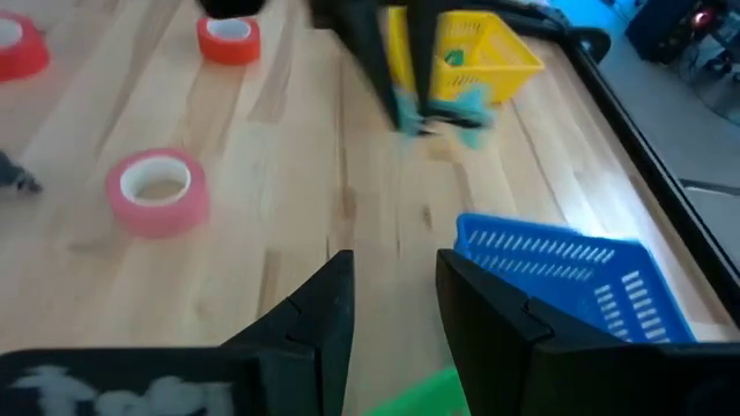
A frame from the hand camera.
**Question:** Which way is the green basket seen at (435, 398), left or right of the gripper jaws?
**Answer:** right

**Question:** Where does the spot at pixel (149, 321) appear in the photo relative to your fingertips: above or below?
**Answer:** below

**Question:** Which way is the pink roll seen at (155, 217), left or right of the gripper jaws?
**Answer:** left

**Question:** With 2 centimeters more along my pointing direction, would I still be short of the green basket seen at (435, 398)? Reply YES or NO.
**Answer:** YES

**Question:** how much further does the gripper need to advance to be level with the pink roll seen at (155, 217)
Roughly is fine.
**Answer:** 5 inches

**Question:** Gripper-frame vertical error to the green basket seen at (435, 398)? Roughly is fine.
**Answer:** 4 inches down

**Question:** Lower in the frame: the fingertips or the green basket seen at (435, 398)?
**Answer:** the green basket seen at (435, 398)

